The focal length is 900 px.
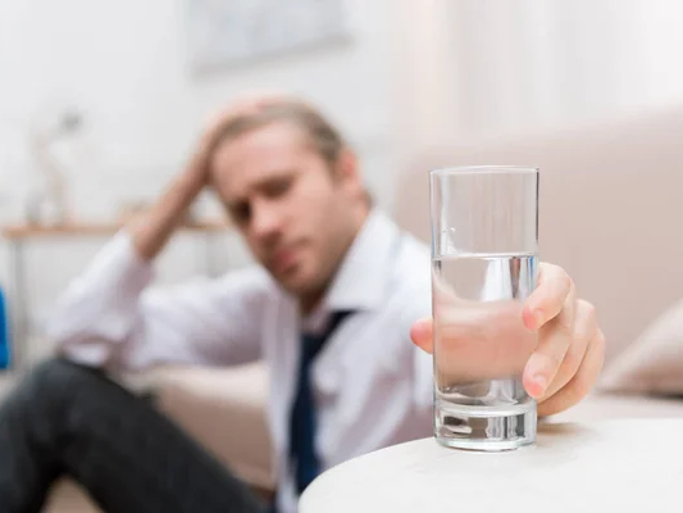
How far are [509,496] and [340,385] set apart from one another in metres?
0.83

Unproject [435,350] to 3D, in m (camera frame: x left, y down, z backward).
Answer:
(-0.06, 0.06, -0.53)

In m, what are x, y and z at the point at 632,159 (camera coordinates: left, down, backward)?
(-0.51, -0.17, -1.57)

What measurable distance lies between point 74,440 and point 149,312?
0.31 metres

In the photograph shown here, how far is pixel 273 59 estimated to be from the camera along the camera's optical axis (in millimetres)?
3199

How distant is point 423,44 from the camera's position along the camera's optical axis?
2740 mm

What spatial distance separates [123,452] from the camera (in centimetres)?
127

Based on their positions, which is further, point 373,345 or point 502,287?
point 373,345

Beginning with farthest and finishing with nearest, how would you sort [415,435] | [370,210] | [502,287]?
[370,210] > [415,435] > [502,287]

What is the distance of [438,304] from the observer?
0.52 meters

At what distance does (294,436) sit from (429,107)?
66.0 inches

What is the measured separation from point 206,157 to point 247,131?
10cm

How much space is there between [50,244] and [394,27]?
174 centimetres

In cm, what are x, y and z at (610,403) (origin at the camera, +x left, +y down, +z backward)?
(-39, 21, -129)

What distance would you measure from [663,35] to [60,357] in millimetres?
1671

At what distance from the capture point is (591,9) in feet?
7.83

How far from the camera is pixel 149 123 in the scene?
3.63 m

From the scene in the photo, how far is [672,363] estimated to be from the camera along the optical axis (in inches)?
50.4

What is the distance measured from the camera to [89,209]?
374 cm

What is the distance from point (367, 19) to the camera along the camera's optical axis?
293 cm

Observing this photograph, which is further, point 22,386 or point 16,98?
point 16,98

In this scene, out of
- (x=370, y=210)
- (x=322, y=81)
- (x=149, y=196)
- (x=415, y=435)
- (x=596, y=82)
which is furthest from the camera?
(x=149, y=196)

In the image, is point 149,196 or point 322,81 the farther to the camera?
point 149,196
